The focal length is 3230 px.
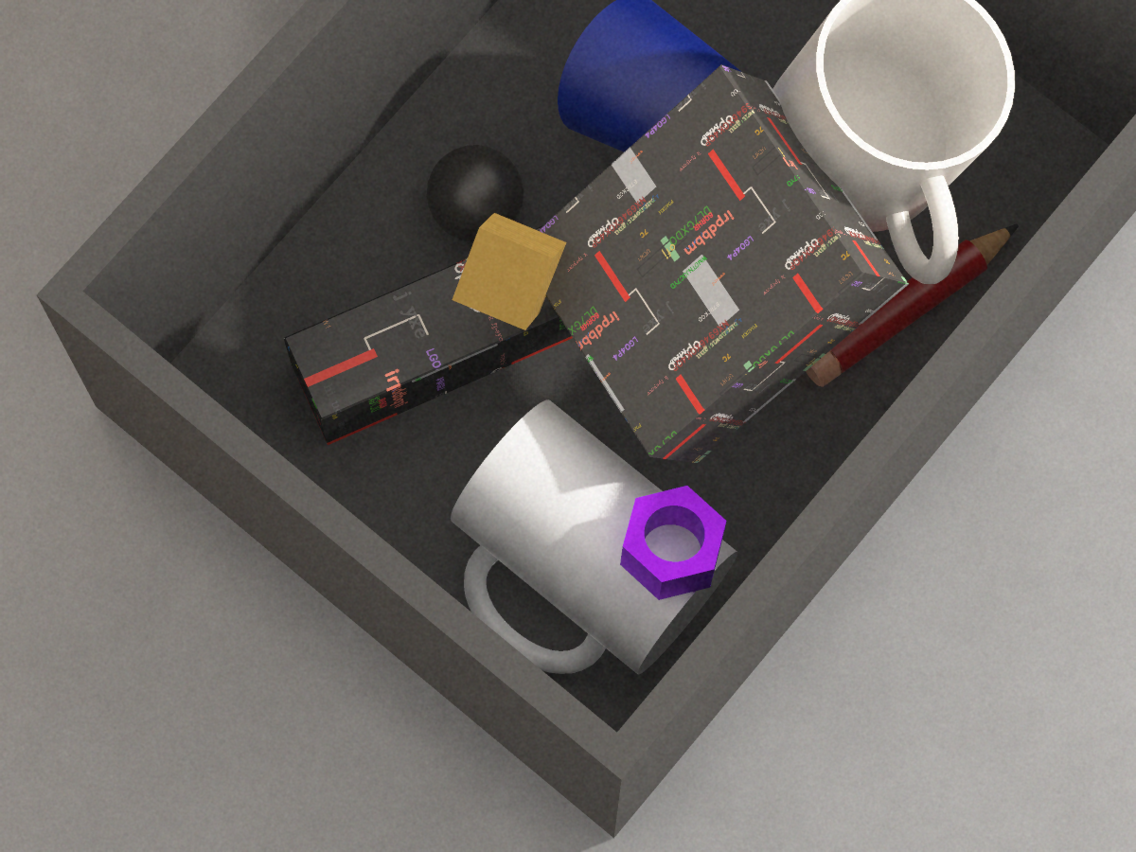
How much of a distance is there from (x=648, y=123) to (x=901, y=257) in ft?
0.408

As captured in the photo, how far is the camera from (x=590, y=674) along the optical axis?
140.6cm

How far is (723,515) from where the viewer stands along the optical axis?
142.5 cm

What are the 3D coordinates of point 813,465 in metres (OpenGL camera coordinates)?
(0.109, -0.017, -1.431)

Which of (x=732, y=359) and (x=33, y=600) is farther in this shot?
(x=33, y=600)

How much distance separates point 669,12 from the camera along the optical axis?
58.46 inches

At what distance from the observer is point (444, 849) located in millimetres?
1390

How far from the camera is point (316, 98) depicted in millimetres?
1360

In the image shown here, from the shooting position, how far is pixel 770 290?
4.268 feet

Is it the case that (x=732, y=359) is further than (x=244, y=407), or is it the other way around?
(x=244, y=407)

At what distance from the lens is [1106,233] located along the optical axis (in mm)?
1406

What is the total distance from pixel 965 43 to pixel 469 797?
38.5 centimetres

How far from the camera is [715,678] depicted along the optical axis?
1270mm

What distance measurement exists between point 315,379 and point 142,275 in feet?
0.340

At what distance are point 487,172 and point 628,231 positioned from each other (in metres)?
0.108

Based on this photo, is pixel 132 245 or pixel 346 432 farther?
pixel 346 432

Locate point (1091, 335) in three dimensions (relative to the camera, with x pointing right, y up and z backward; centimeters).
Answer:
(23.5, 4.1, -144.9)
